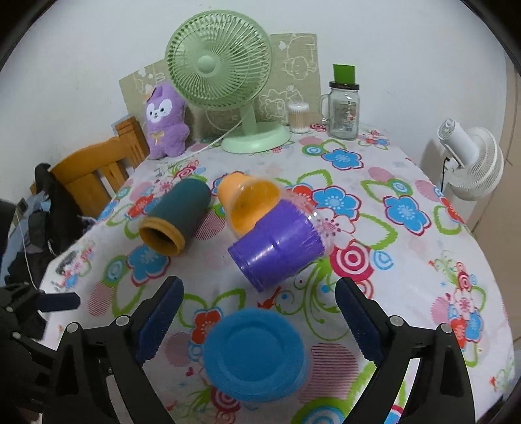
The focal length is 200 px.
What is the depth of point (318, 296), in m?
0.18
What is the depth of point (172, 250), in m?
0.25
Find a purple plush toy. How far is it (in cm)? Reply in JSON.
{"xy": [167, 133], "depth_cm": 45.0}
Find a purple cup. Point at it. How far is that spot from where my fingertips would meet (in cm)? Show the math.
Where the fingertips would meet: at (260, 278), depth ≈ 12.9 cm
Purple cup: at (283, 243), depth ≈ 16.4 cm
Ahead = object depth - fingertip depth = 16.4 - 12.9 = 3.5 cm
Right of the fingertips ≈ 1.9 cm
Down from the fingertips ≈ -2.0 cm
Distance = √(ahead² + right² + down²) = √(3.5² + 1.9² + (-2.0)²) = 4.5 cm
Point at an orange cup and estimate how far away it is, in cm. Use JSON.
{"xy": [246, 198], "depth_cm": 22.7}
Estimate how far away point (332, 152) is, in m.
0.38
